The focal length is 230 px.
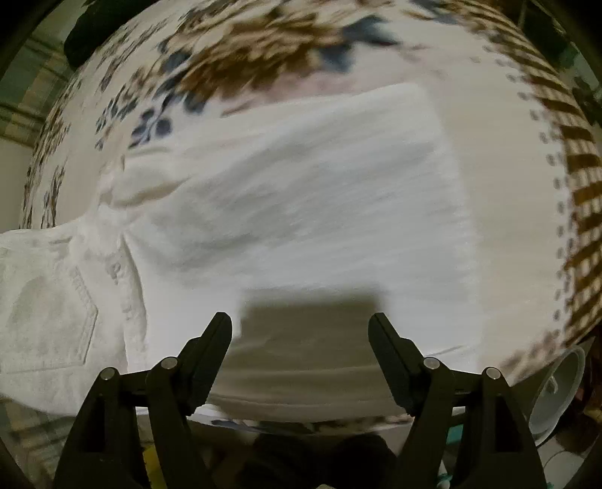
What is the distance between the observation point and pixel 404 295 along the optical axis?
0.386 feet

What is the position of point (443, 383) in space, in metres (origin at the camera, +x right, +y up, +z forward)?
(0.049, -0.043, 0.058)

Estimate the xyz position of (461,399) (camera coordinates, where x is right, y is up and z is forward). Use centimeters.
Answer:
(5.9, -5.3, 5.6)

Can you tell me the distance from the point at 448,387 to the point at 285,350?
96 millimetres

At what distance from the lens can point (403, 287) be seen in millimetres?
118

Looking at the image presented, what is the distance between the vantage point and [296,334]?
0.130m

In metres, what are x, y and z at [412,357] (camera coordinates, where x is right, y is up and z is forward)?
(0.043, -0.039, 0.074)

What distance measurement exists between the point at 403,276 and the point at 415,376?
0.206 feet

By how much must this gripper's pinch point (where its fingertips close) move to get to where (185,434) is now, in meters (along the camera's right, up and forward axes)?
(-0.031, -0.011, -0.087)

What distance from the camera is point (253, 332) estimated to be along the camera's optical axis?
0.135m

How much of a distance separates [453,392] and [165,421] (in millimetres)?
89

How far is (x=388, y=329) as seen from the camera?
9.1cm

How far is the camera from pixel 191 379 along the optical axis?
0.067 metres

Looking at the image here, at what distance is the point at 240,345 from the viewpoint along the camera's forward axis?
0.449ft

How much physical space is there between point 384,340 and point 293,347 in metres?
0.060

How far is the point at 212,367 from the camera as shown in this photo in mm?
84

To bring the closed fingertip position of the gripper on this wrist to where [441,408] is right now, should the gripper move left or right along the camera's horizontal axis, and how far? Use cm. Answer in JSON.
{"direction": "right", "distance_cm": 4.2}

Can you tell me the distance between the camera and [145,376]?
6.6cm

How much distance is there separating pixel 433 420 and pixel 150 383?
0.291 feet

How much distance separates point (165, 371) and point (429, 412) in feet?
0.286
